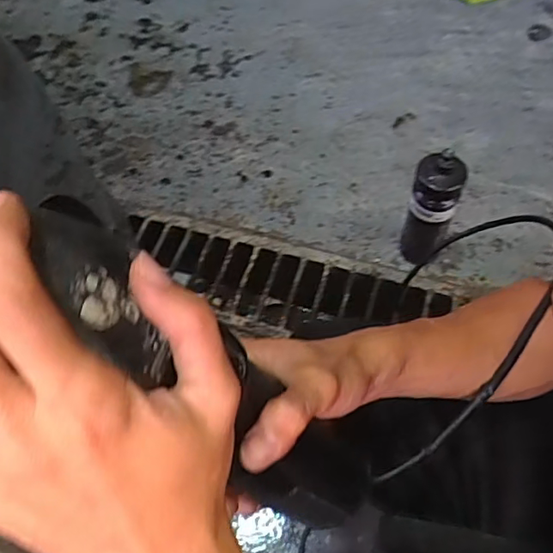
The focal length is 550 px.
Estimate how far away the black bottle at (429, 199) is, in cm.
99.9
